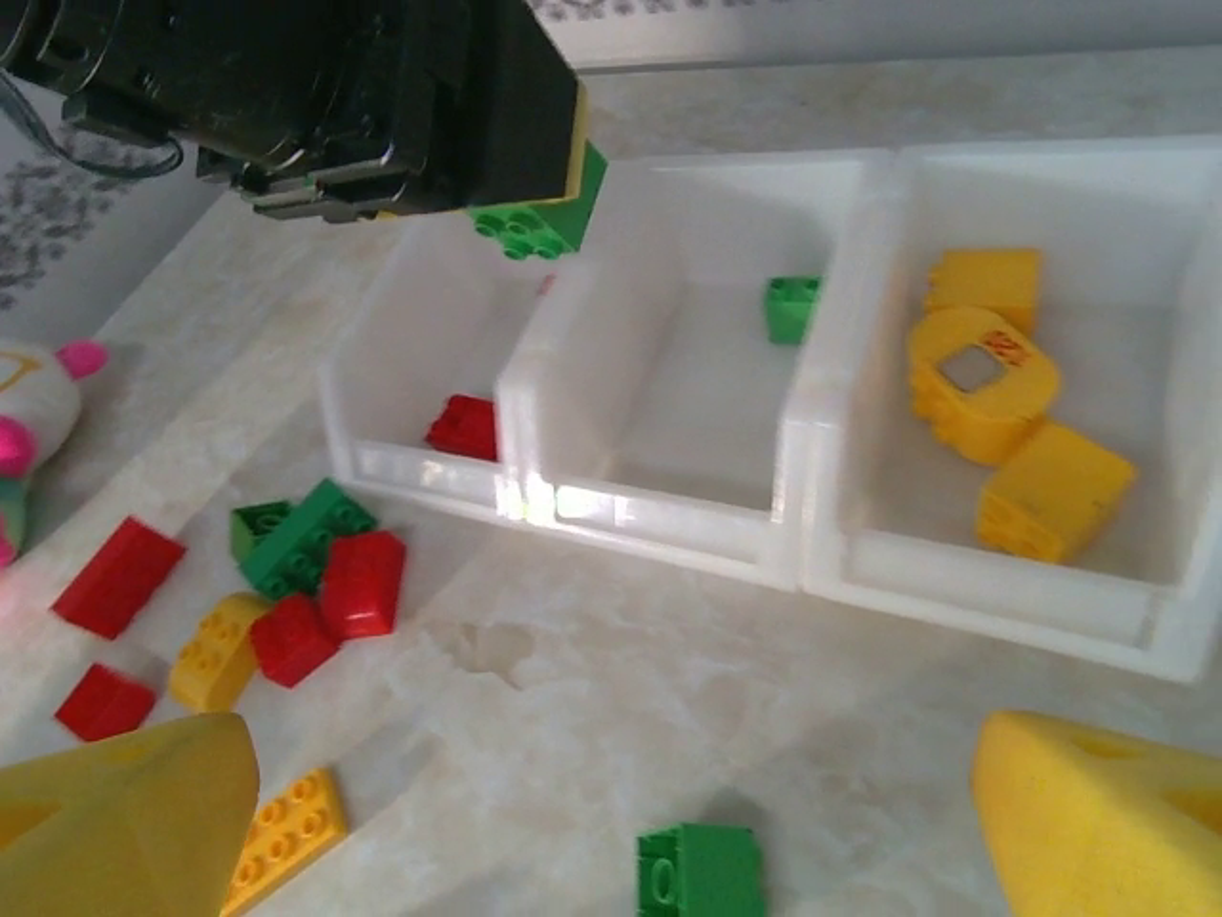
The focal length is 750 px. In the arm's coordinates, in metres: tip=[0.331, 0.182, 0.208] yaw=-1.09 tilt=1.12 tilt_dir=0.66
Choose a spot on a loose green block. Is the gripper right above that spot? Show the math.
Loose green block: at (701, 872)
Spot straight below the gripper: (821, 911)
Gap right in the picture ≈ -0.033 m
Gap up in the picture ≈ 0.010 m
Picture right, in the arm's axes = (cos(yaw), sin(yaw)) = (cos(-1.09), sin(-1.09)) = (0.462, -0.887)
Picture up, in the arm's axes = (-sin(yaw), cos(yaw)) = (0.887, 0.462)
Move = gap right × picture right + gap up × picture up = -0.033 × (0.462, -0.887) + 0.010 × (0.887, 0.462) = (-0.006, 0.034) m
Target = tip + move = (0.331, 0.182) + (-0.006, 0.034) = (0.325, 0.216) m
Distance to move = √((-0.006)² + 0.034²) = 0.035 m
Lined up (within 0.02 m)? 0.035 ≥ 0.02, so no
